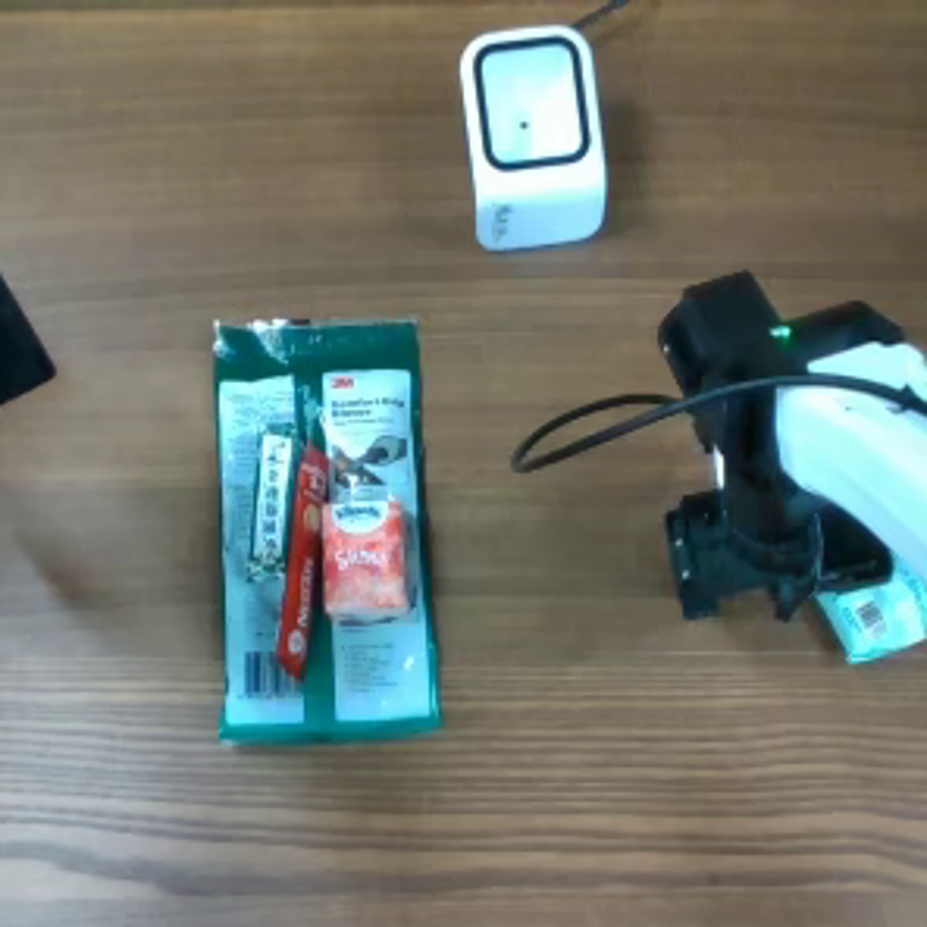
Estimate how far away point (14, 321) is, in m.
0.739
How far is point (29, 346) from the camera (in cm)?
74.1
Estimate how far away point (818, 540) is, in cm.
78.6
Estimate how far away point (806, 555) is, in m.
0.793
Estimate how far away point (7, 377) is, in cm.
72.1
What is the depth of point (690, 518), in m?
0.836
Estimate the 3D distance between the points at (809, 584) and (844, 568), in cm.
2.1
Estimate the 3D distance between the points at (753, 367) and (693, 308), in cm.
10.8
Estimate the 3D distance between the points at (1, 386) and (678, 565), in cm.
39.4
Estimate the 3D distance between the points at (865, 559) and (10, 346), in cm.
47.9
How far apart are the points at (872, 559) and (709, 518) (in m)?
0.094
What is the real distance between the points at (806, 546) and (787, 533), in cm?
1.8
